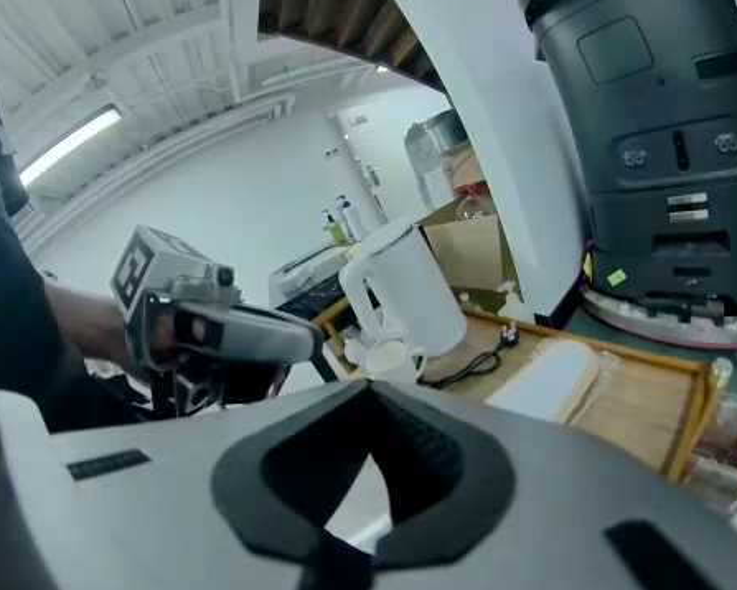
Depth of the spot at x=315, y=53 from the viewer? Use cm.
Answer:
199.1 centimetres or so.
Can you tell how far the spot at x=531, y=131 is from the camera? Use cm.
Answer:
About 59.7 centimetres from the camera.
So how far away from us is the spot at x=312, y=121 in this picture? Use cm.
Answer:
287.2 centimetres.
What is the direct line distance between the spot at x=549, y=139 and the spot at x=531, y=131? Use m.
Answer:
About 0.120 metres.
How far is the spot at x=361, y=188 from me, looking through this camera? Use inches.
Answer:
Around 127.2 inches.
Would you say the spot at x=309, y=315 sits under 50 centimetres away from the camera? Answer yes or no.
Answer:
No
